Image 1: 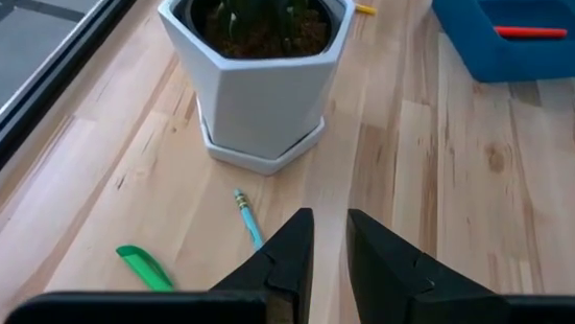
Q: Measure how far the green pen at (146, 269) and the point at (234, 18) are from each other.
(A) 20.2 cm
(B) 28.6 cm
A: A
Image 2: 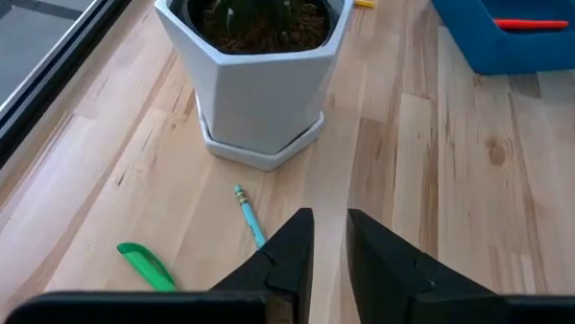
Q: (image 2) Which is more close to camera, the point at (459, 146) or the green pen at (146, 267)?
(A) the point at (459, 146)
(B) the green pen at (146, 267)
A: B
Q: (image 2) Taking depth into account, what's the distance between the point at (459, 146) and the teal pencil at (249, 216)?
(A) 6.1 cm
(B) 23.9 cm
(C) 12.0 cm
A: B
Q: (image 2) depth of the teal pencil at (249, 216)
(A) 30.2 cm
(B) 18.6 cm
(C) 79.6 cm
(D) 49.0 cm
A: A
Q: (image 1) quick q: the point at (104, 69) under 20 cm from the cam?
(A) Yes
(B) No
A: B
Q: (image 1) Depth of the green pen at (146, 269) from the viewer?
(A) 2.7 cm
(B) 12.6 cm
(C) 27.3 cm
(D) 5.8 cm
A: C
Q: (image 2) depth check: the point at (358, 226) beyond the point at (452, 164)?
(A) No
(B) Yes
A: A
